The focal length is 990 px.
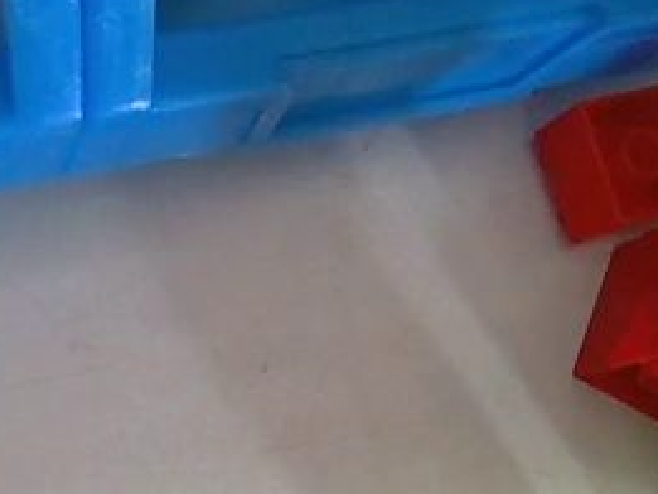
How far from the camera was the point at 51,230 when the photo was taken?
221mm

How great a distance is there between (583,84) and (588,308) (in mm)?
61

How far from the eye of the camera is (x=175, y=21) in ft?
0.80

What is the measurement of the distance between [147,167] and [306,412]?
0.07 m

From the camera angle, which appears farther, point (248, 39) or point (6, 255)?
point (6, 255)

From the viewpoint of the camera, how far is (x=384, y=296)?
0.25 m

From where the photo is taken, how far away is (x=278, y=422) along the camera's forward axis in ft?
0.75

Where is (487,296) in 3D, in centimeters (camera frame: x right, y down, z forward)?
(3.9, 1.3, 26.0)

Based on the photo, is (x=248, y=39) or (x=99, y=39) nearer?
(x=99, y=39)

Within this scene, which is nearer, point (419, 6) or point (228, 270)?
point (419, 6)

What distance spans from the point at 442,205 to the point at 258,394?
7.0cm

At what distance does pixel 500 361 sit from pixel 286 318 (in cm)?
5.7

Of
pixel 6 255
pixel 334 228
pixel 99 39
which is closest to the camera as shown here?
pixel 99 39

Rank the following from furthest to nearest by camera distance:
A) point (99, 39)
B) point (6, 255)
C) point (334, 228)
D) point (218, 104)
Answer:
1. point (334, 228)
2. point (6, 255)
3. point (218, 104)
4. point (99, 39)

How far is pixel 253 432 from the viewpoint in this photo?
227mm

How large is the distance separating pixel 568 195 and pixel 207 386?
0.347 feet

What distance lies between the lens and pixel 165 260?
0.23 metres

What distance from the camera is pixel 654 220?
0.900ft

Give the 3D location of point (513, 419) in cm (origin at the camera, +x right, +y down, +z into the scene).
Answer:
(4.5, 4.3, 25.3)

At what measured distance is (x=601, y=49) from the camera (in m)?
0.24

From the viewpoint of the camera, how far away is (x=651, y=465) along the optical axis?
10.45 inches

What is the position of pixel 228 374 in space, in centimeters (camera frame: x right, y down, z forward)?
(-2.3, 2.9, 22.8)

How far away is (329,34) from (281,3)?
0.06m
